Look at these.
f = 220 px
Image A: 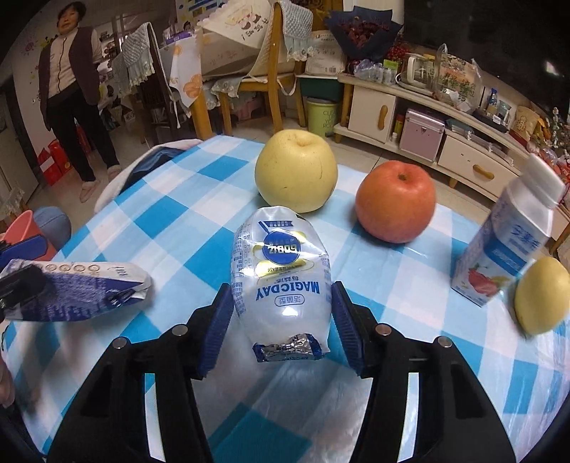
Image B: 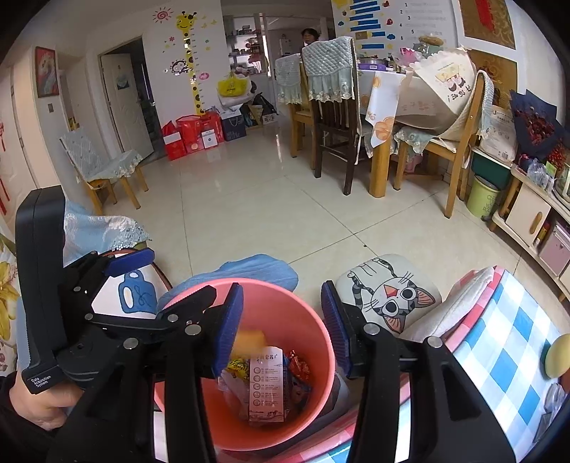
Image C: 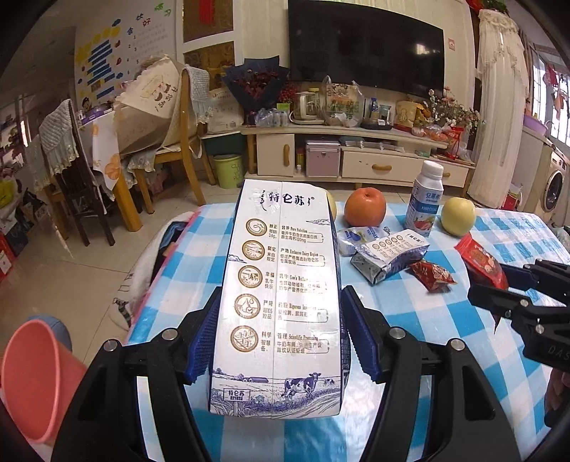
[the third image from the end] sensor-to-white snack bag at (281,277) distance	111 millimetres
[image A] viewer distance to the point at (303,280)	109 millimetres
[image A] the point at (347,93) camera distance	1019 millimetres
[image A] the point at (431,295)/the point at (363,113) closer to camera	The point at (431,295)
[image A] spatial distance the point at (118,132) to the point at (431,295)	3390 millimetres
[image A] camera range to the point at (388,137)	1049 millimetres
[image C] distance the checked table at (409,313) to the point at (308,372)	222 millimetres
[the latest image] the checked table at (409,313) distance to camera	235 millimetres
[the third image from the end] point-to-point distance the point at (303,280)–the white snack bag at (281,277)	12 millimetres
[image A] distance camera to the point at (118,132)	2137 millimetres
